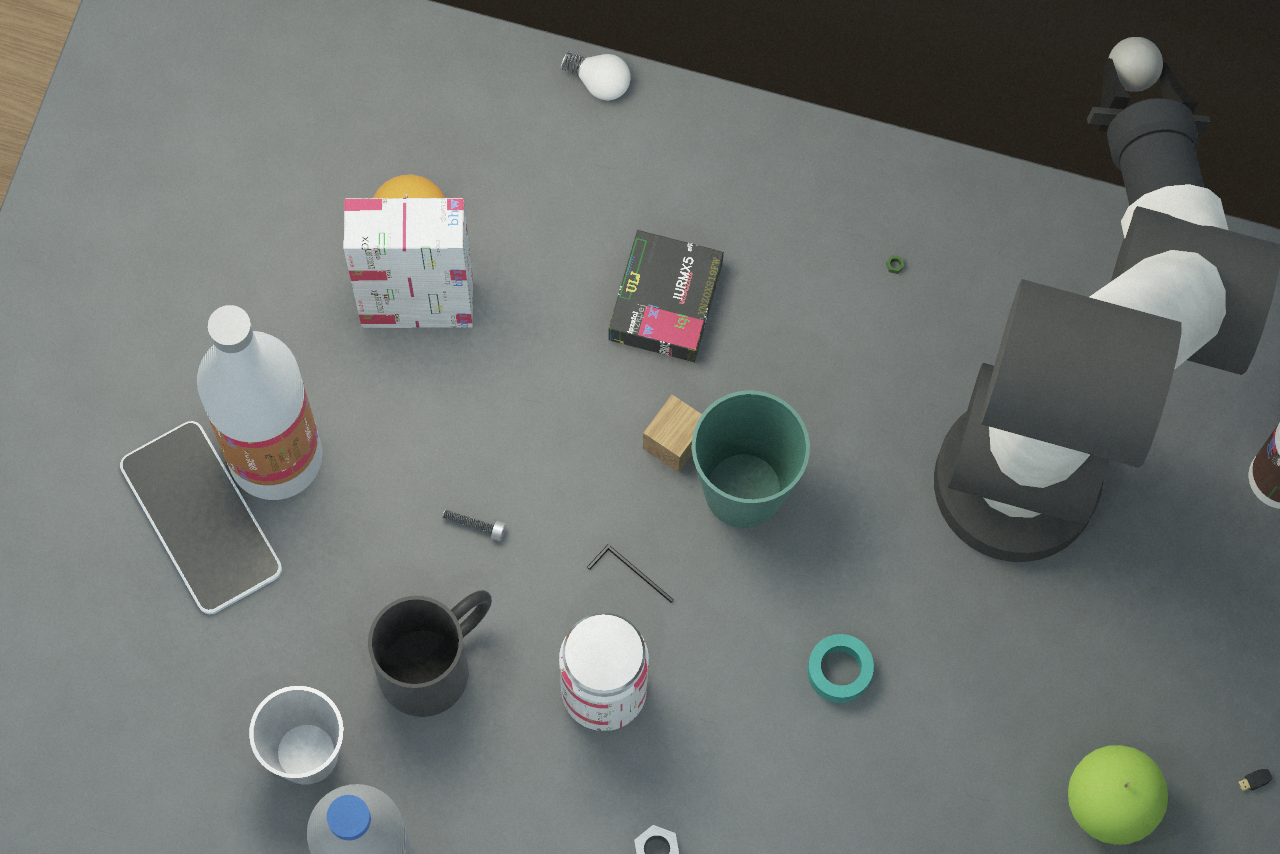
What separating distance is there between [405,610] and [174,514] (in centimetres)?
22.2

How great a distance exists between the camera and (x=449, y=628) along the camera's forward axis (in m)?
2.23

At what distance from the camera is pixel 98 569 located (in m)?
2.29

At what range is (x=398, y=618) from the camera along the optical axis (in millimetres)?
2215

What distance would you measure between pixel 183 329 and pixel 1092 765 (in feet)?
2.65

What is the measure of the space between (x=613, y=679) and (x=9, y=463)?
541 mm

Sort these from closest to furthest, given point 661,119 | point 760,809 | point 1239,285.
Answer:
point 1239,285 < point 760,809 < point 661,119

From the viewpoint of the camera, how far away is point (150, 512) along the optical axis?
229.2 cm

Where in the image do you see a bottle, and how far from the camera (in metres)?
(258,408), 2.115 metres

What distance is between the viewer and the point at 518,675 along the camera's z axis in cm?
226.2

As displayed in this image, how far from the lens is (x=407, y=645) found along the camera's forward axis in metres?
2.27

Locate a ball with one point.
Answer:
(1137, 63)

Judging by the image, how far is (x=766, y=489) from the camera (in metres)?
2.31

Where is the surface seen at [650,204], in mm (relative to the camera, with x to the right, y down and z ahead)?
(9, -184, 2389)

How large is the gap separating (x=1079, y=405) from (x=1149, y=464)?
0.47 meters

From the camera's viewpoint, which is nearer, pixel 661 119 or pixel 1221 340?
pixel 1221 340

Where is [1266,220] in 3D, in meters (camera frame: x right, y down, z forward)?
(0.580, -0.191, 2.669)

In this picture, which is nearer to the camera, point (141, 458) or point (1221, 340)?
point (1221, 340)

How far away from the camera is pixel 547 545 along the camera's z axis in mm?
2296
